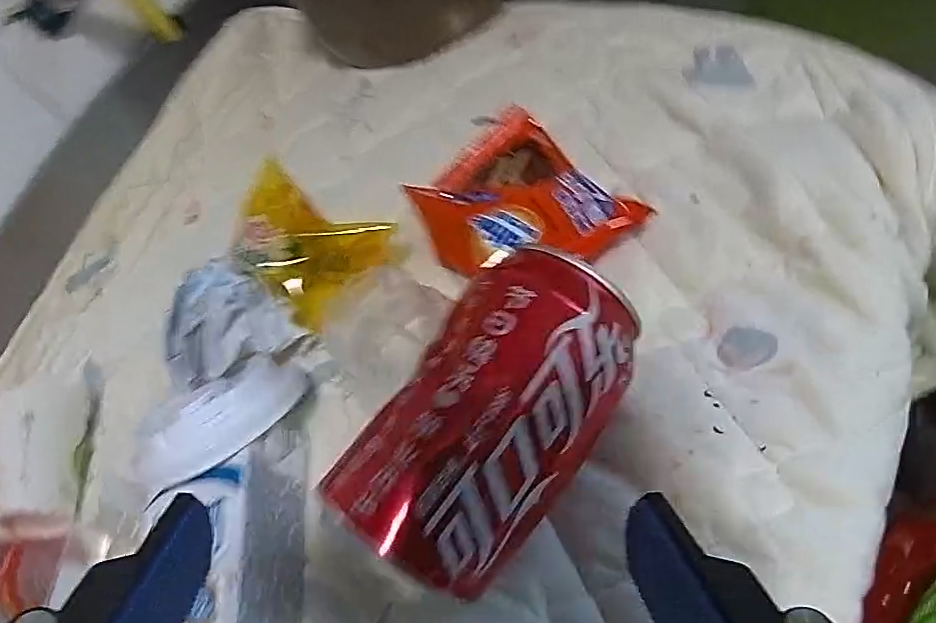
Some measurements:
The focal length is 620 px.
max dimension of the red cola can at x=486, y=429: 10 cm
the red cola can at x=486, y=429 breadth: 6 cm
the red cola can at x=486, y=429 range from camera: 17 cm
